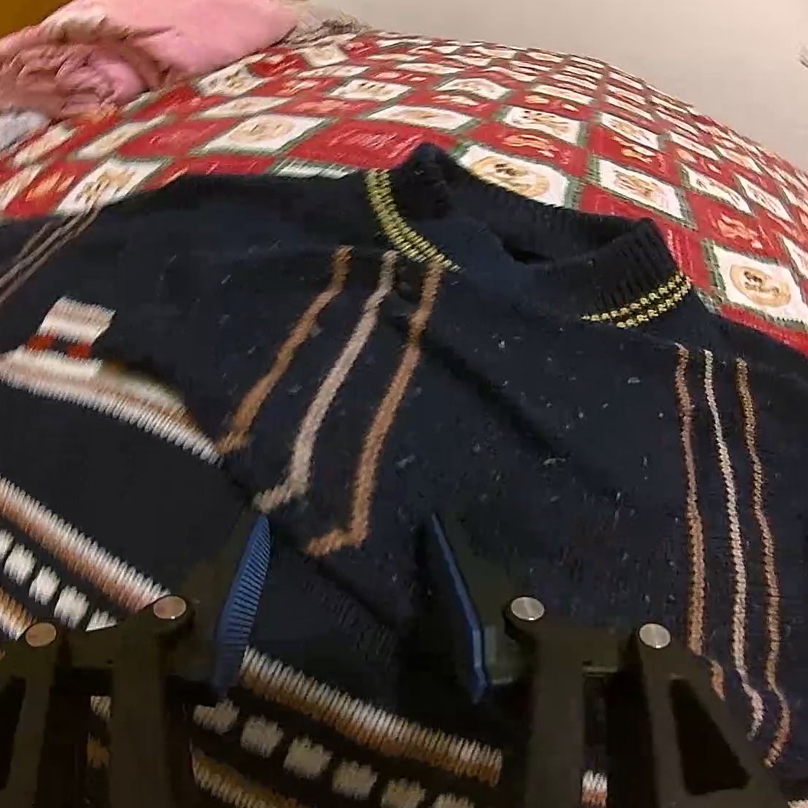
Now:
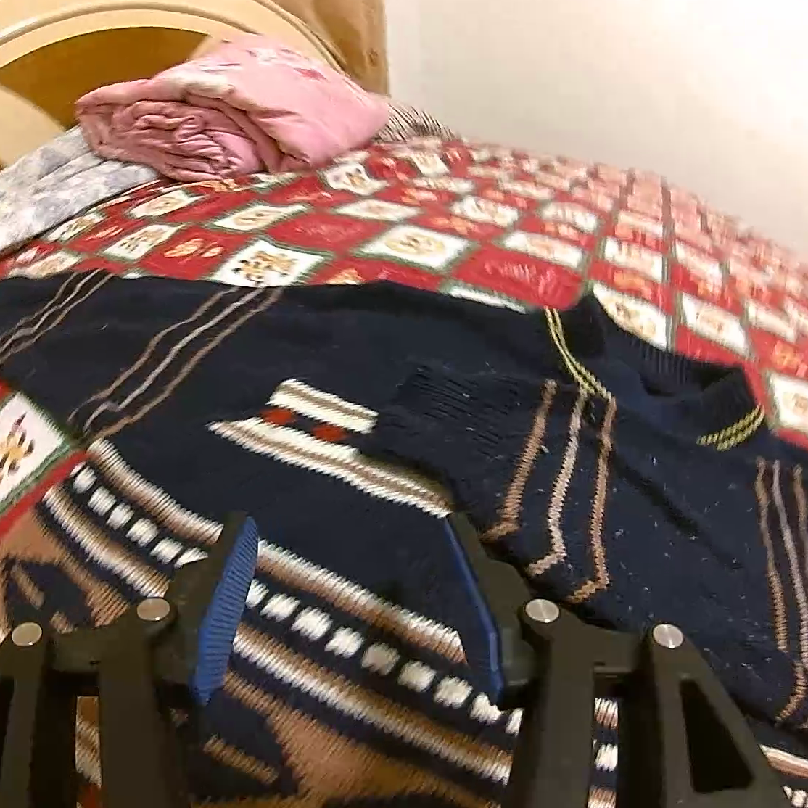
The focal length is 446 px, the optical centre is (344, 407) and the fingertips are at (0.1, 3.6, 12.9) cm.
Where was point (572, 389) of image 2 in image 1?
[377, 253]
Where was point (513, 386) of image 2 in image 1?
[297, 259]
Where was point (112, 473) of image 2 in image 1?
out of view
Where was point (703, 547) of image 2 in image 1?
[565, 476]
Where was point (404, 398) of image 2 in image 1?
[161, 294]
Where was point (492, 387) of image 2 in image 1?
[266, 264]
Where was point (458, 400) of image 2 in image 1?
[217, 285]
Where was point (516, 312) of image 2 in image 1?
[332, 179]
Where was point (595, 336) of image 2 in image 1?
[437, 191]
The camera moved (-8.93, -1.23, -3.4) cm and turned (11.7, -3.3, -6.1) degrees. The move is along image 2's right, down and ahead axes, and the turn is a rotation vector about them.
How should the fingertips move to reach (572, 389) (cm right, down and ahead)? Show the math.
Same point in image 1: (377, 253)
Lens distortion: too large to triangulate
Estimated depth: about 20.7 cm
Right of the camera: about 11.7 cm
Down from the camera: about -0.9 cm
From the fingertips = (right, down, depth) - fingertips = (11.7, -0.9, 20.7) - (0.1, 3.6, 12.9) = (11.6, -4.5, 7.8) cm
Between the fingers? no
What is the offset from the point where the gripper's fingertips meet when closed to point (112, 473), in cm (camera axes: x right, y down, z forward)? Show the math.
Same point in image 1: out of view, so can't triangulate
Estimated depth: about 17.1 cm
Right of the camera: about -9.9 cm
Down from the camera: about 2.8 cm
From the fingertips = (right, down, depth) - fingertips = (-9.9, 2.8, 17.1) - (0.1, 3.6, 12.9) = (-10.0, -0.8, 4.2) cm
Between the fingers? no
